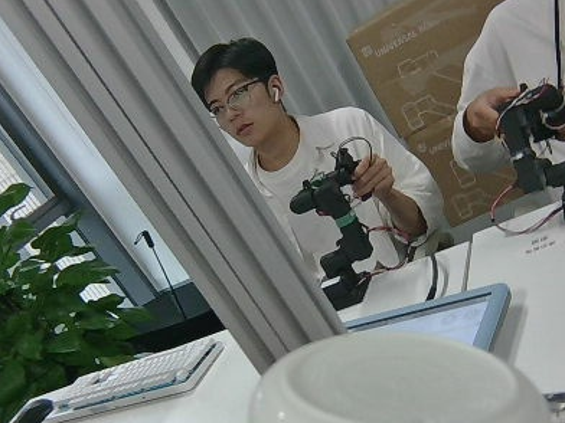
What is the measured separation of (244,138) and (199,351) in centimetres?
52.7

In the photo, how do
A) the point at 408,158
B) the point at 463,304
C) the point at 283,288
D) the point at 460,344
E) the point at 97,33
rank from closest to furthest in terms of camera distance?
the point at 460,344
the point at 97,33
the point at 283,288
the point at 463,304
the point at 408,158

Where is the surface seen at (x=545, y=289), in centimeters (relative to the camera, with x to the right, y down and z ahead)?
(35.2, 10.5, 86.3)

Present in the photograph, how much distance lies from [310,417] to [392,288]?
1.013 metres

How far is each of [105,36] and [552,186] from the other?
802 millimetres

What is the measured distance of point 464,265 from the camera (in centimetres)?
104.2

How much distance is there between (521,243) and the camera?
3.290 feet

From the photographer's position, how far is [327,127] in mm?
1550

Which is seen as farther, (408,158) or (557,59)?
(408,158)

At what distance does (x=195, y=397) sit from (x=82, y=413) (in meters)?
0.334

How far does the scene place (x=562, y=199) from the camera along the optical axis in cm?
100.5

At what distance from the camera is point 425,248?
1470 mm

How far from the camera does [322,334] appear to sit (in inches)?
16.29

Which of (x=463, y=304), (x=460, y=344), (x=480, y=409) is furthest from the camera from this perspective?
(x=463, y=304)

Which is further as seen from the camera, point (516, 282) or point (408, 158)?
point (408, 158)

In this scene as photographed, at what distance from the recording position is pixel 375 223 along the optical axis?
56.14 inches

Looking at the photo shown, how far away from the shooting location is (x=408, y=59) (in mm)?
2687

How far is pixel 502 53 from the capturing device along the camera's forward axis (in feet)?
4.410

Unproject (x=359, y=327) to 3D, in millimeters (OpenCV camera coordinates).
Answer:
(116, 176, 996)

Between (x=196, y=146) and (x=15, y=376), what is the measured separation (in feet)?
8.429

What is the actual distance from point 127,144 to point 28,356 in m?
2.543

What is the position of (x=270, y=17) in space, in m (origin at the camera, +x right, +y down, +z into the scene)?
(-0.054, -0.913, 3.217)

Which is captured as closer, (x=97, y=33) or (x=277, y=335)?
(x=97, y=33)
